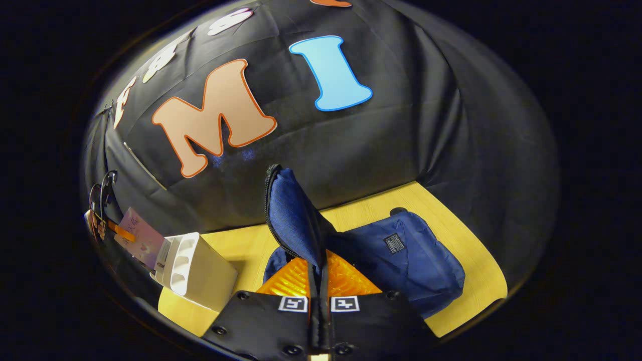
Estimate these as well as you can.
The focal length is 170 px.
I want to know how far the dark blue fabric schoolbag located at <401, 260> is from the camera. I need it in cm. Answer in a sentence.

The camera is separated from the dark blue fabric schoolbag located at <401, 260> by 23.7 centimetres.

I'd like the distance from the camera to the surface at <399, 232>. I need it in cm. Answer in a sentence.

The photo places the surface at <399, 232> at a depth of 29.3 centimetres.

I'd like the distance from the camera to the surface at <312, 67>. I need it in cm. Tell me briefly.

The scene depth at the surface at <312, 67> is 29.6 centimetres.

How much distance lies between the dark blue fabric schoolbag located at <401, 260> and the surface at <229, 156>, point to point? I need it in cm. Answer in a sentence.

The segment joining the dark blue fabric schoolbag located at <401, 260> and the surface at <229, 156> has a length of 50.5 centimetres.

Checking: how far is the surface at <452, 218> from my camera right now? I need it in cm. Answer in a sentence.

The photo places the surface at <452, 218> at a depth of 31.9 centimetres.

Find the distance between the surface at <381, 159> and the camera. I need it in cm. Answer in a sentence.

The estimated depth of the surface at <381, 159> from the camera is 45.9 centimetres.

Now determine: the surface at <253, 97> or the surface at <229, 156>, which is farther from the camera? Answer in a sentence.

Out of the surface at <253, 97> and the surface at <229, 156>, the one further from the camera is the surface at <229, 156>.

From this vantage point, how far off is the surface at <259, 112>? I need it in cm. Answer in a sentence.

The photo places the surface at <259, 112> at a depth of 34.7 centimetres.

